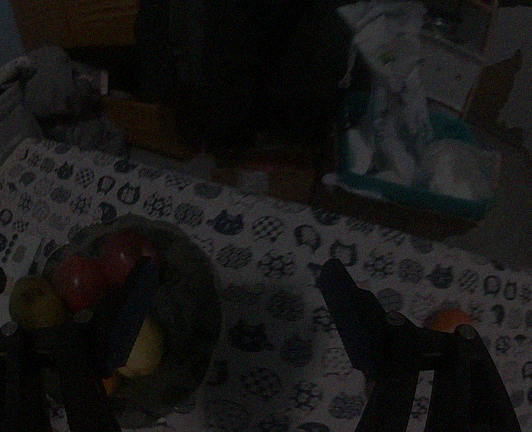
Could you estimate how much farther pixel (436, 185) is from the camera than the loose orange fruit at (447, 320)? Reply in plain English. Around 8 inches, I think.
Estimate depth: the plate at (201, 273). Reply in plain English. Close to 12 inches.
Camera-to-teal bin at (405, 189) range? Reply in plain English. It's 17 inches away.
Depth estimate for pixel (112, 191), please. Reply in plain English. Estimated at 14 inches.
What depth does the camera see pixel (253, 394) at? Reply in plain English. About 9 inches from the camera.
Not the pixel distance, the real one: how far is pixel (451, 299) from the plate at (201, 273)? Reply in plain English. approx 13 inches
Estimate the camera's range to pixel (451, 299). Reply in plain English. Maybe 12 inches.
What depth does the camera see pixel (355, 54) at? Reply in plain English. Estimated at 15 inches.
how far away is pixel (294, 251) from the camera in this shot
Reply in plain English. It's 12 inches away.
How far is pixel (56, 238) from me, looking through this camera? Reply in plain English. Around 13 inches.
